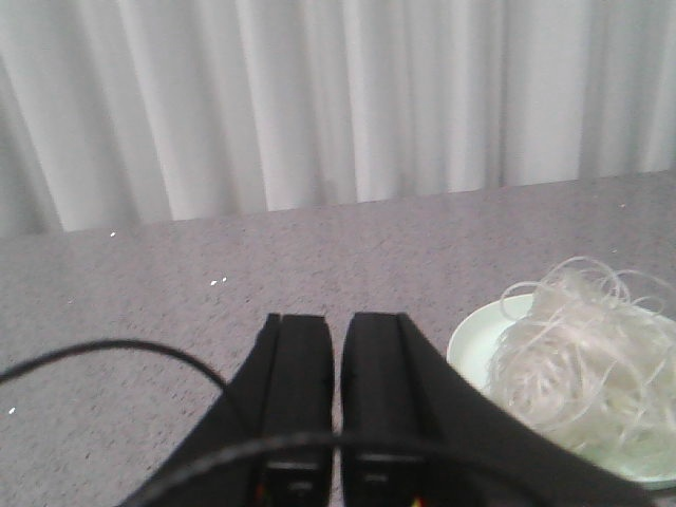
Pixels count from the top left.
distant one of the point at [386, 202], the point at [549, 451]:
the point at [386, 202]
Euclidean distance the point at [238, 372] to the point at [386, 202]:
63.0cm
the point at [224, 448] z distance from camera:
7.0cm
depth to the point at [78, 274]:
61.3cm
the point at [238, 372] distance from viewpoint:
9.0cm
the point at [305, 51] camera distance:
66.4cm
